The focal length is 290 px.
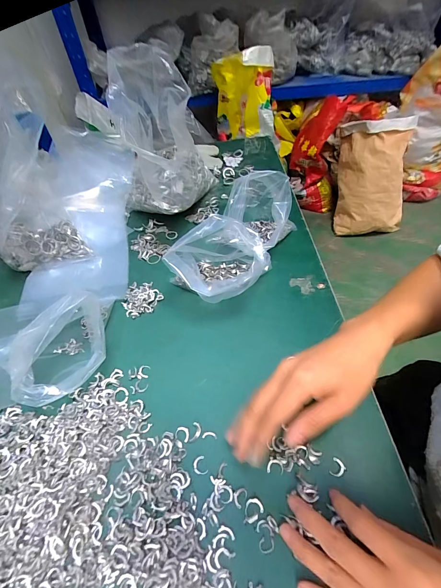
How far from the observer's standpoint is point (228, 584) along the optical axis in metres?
0.216

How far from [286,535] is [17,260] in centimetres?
48.0

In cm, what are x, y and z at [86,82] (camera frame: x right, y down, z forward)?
(-69.7, -110.2, 150.0)

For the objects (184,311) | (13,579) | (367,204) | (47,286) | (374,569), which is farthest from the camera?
(367,204)

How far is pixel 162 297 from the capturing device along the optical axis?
397mm

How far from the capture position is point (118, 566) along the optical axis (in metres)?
0.226

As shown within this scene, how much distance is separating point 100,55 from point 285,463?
1884mm

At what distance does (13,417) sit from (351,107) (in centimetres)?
187.4

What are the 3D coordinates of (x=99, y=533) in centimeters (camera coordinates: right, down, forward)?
(-10.1, 19.9, 24.0)

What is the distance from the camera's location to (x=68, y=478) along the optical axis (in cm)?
25.9

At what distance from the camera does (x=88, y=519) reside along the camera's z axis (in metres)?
0.243

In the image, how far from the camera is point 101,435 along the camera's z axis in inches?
11.18

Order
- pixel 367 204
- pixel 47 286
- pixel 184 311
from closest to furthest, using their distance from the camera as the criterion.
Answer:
1. pixel 184 311
2. pixel 47 286
3. pixel 367 204

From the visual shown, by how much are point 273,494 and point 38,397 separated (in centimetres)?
24.2

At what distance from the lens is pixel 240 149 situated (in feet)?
2.136

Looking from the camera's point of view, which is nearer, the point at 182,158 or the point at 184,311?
the point at 184,311

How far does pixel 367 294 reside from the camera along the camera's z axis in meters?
1.293

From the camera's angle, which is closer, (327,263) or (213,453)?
(213,453)

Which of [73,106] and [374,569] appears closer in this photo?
[374,569]

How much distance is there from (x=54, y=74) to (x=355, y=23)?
148.7 centimetres

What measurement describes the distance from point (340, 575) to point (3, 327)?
43.6cm

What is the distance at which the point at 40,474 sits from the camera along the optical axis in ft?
0.853

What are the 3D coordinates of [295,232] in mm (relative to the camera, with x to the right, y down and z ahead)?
(120, -99, 461)
